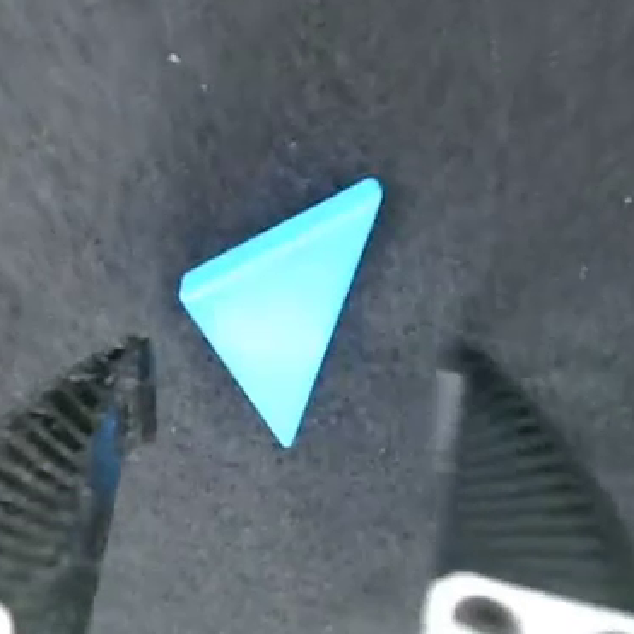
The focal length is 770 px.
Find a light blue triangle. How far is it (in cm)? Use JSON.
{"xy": [281, 301], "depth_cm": 11.8}
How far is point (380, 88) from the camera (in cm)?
11.1
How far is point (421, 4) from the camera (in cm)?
10.6
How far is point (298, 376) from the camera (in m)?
0.12
